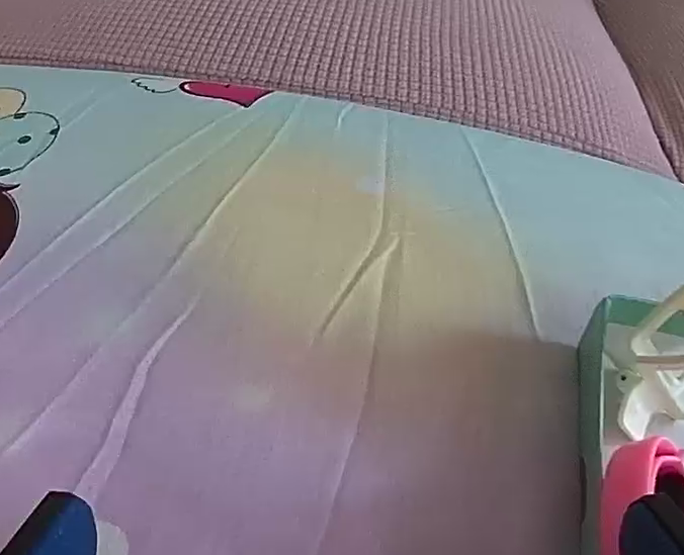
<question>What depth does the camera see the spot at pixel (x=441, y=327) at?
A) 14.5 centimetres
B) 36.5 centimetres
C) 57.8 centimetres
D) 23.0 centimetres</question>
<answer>D</answer>
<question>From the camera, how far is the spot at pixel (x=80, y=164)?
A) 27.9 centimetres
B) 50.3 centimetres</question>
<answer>A</answer>
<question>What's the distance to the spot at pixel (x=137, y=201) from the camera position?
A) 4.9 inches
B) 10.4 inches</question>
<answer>B</answer>
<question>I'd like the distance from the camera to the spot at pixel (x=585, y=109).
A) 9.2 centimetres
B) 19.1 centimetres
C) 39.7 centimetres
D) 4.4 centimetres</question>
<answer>C</answer>
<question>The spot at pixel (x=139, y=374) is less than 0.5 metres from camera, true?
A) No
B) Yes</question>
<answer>B</answer>
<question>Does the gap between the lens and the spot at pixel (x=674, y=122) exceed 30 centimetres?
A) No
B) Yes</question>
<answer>B</answer>
